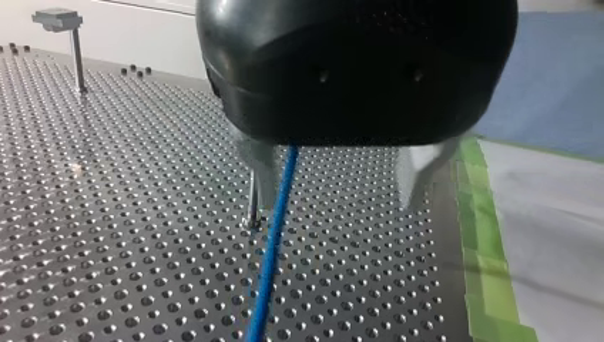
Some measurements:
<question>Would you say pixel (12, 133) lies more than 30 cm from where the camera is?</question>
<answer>Yes</answer>
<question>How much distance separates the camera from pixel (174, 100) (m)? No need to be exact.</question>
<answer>0.67 m or so.</answer>
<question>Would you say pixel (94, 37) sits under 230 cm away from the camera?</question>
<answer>Yes</answer>
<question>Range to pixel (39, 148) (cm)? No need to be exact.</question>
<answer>Pixel (39, 148) sits about 48 cm away.</answer>
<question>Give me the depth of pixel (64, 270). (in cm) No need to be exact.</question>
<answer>It's about 33 cm away.</answer>
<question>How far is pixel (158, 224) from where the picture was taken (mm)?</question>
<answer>394 mm, roughly.</answer>
